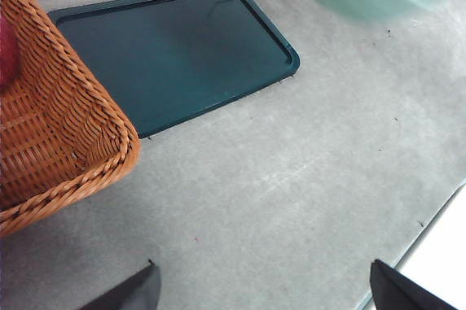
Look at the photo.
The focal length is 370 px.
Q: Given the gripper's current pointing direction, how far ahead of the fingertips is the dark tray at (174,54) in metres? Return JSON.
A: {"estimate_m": 0.334}
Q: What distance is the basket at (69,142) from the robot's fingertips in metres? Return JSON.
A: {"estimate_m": 0.260}
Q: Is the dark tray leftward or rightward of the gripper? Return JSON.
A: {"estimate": "left"}
